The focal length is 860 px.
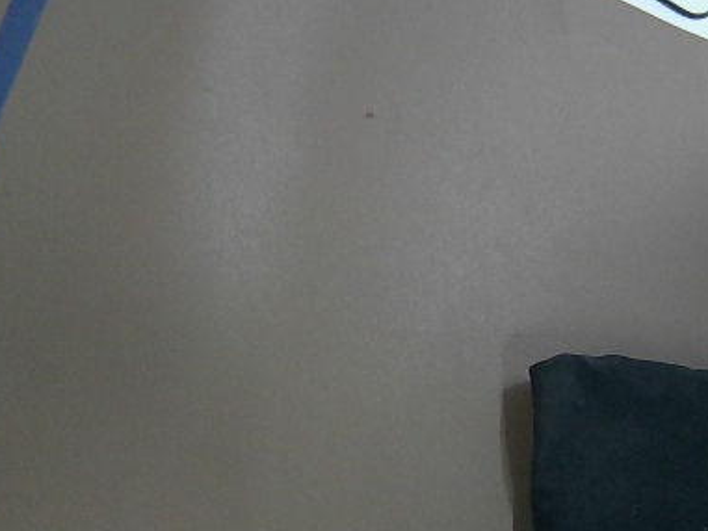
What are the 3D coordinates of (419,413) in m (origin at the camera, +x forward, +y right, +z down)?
(0.284, 0.022, 0.049)

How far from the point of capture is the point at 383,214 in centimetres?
31.3

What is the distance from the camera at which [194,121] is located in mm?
302

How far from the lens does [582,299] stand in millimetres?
328

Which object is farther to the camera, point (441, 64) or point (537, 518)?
point (441, 64)

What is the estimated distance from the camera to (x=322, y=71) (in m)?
0.330

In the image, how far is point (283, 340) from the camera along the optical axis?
27.9 cm

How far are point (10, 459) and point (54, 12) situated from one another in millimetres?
150

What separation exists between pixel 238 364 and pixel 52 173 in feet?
0.269

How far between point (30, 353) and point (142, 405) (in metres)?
0.034

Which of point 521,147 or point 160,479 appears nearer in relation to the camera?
point 160,479

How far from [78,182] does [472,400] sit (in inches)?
5.74

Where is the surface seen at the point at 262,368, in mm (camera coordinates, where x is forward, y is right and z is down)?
(273, -28, 32)

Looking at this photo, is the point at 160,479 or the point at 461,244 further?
the point at 461,244

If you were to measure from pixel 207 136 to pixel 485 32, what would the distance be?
0.452 feet

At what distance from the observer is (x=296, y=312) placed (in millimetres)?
285

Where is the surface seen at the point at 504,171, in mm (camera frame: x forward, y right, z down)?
(341, 60, -37)

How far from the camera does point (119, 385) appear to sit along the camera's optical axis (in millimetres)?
256

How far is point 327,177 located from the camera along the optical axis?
311 millimetres

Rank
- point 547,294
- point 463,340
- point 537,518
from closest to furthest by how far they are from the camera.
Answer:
point 537,518
point 463,340
point 547,294

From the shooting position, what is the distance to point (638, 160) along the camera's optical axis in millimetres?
371

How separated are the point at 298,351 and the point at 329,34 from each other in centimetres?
13.1

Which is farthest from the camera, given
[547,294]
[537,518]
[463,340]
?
[547,294]
